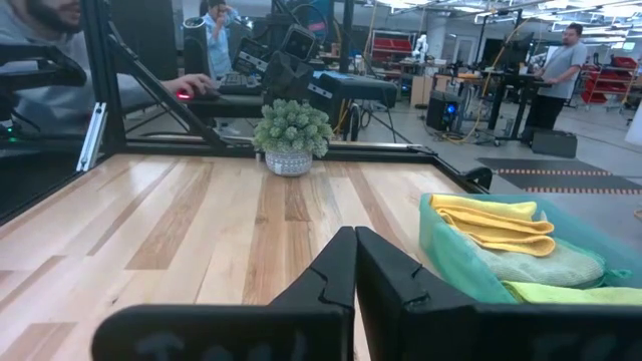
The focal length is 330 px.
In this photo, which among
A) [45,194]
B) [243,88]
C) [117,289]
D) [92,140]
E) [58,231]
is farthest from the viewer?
[243,88]

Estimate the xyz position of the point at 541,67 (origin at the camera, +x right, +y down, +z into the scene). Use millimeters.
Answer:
(2651, -1387, 3897)

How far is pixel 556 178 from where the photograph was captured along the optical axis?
135.26 inches

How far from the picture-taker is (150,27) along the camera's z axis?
2097 millimetres

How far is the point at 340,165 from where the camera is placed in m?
0.726

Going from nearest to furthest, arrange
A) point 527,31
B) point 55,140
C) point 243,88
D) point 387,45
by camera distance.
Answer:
point 55,140 → point 243,88 → point 527,31 → point 387,45

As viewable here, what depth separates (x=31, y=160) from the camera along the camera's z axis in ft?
2.025

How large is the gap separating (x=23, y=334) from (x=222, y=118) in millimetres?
884

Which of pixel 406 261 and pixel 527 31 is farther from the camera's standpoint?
pixel 527 31

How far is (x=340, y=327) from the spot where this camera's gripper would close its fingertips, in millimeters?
75

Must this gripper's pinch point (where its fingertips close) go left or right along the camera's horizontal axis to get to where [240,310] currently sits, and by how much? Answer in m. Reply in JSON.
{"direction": "left", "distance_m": 0.019}

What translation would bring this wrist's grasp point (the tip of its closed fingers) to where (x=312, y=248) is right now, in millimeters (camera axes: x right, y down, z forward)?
(-22, 65, 308)

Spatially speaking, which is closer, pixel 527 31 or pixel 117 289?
pixel 117 289

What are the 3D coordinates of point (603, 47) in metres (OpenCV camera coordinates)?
(3.878, -1.858, 4.445)

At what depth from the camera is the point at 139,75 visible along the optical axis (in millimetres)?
665

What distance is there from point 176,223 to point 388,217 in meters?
0.313

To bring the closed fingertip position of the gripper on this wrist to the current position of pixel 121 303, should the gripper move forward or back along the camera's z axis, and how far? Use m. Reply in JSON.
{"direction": "forward", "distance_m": 0.197}

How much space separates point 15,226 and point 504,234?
61.6 cm

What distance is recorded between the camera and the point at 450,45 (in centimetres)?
431.1

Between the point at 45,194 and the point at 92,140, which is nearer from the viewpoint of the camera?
the point at 45,194

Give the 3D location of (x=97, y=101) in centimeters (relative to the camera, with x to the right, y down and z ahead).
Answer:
(-45.2, -16.3, 65.1)

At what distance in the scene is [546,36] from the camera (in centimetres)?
383.3

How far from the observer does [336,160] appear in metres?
0.761

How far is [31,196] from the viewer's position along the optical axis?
488 mm

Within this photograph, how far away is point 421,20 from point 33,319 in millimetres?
4859

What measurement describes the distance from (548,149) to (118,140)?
4969 millimetres

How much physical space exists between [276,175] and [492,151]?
4.246 metres
